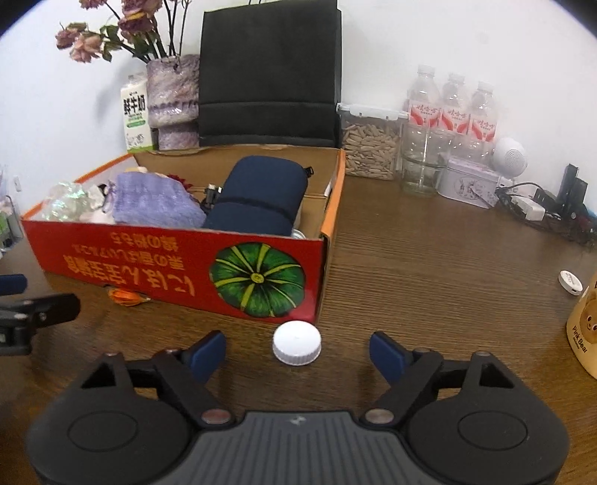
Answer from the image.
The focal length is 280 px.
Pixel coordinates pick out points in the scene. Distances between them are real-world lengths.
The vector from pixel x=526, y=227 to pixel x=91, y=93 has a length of 45.6 inches.
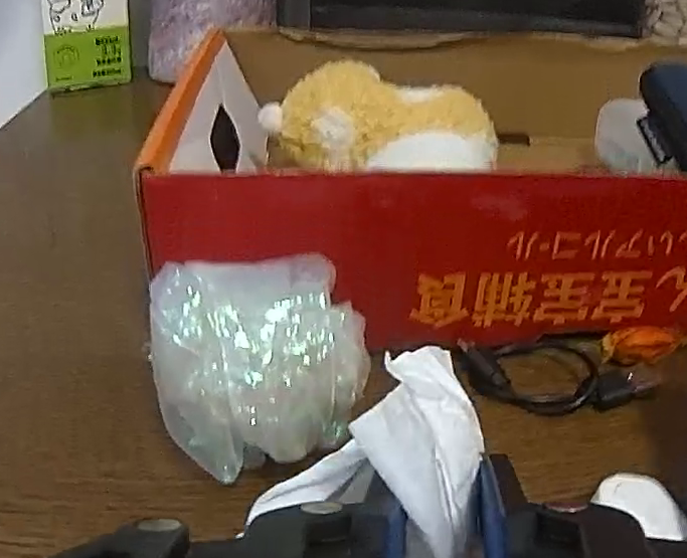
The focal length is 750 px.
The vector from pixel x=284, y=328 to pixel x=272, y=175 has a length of 2.3 inches.
